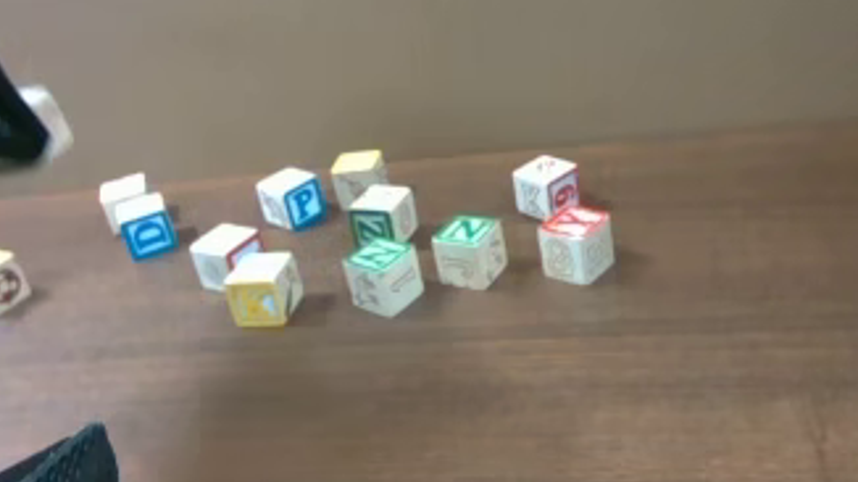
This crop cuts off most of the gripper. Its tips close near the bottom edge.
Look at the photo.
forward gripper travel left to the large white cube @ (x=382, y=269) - 321 millimetres
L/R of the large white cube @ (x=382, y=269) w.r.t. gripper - Left
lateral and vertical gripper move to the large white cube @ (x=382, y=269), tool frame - Left by 80 millimetres, then down by 169 millimetres
